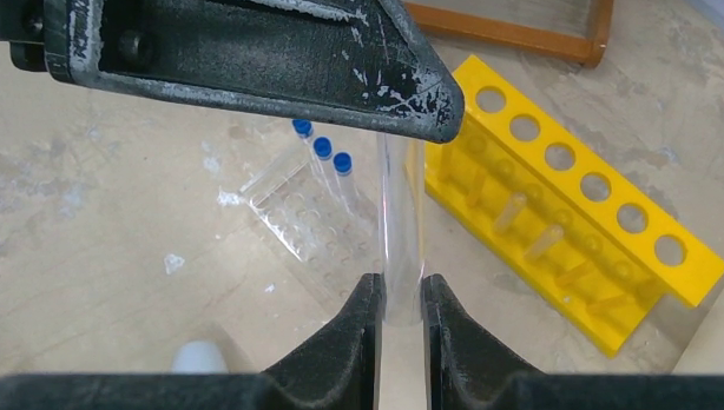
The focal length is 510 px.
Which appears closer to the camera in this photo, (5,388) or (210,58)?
(5,388)

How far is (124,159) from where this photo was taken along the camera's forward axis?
0.47 meters

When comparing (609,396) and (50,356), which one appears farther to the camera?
(50,356)

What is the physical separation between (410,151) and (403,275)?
36mm

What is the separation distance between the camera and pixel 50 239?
0.45 meters

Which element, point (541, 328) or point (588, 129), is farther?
point (588, 129)

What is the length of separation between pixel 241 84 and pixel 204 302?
1.119 feet

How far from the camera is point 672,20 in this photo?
1.551 feet

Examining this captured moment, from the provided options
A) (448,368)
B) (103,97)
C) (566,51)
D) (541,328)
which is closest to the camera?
(448,368)

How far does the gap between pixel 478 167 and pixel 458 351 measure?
13.81 inches

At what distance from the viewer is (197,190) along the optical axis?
17.91 inches

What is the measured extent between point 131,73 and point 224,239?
0.34 m

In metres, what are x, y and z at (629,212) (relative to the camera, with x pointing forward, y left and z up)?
(0.331, -0.182, -0.005)

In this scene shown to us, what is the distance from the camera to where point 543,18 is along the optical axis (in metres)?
0.46

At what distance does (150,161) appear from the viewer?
466 mm

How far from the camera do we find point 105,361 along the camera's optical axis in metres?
0.41

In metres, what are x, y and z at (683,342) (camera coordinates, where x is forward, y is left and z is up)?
(0.381, -0.259, -0.110)

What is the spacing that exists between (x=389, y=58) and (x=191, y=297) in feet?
1.18

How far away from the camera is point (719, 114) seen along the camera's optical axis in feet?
1.44

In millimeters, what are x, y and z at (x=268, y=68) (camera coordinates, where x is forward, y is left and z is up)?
(115, 20, 30)

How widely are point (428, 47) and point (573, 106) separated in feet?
1.26

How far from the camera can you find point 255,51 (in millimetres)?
114

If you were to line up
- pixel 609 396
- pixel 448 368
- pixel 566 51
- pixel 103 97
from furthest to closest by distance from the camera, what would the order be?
pixel 103 97
pixel 566 51
pixel 448 368
pixel 609 396
